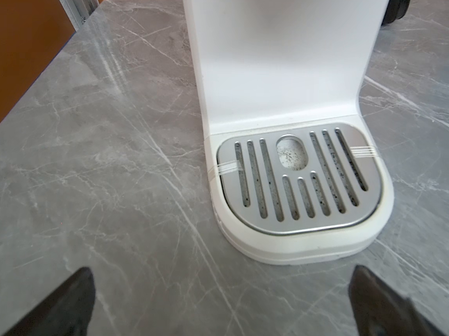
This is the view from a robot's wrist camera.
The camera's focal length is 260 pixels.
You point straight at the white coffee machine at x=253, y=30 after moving 17 mm right and 70 mm up.
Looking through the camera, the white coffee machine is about 146 mm away.
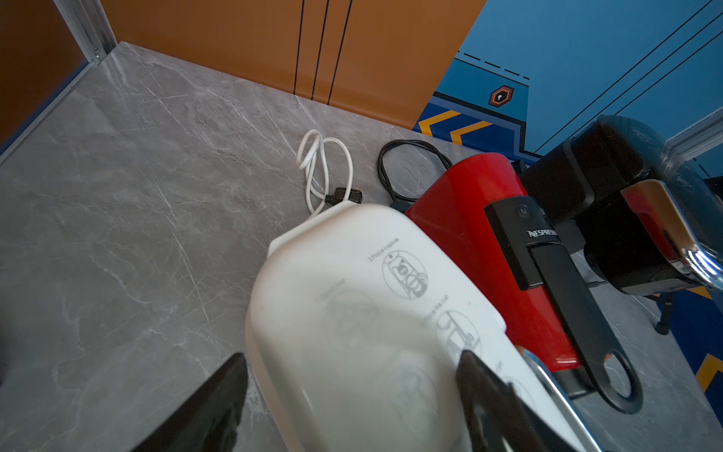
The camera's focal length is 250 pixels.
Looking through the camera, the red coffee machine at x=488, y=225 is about 228 mm away.
